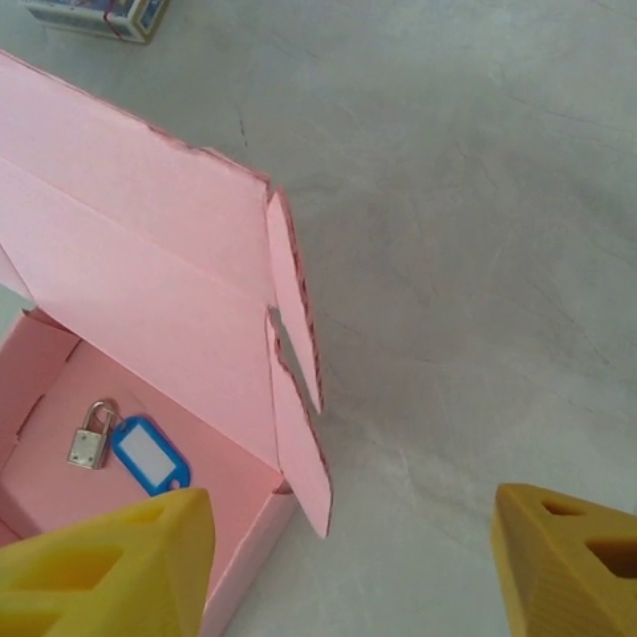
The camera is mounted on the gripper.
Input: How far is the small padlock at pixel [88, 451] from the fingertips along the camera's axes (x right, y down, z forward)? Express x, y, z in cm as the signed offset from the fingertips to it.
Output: (-12.7, 3.0, 16.4)
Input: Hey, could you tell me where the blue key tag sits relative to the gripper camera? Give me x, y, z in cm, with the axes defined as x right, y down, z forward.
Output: (-9.9, 6.2, 25.4)
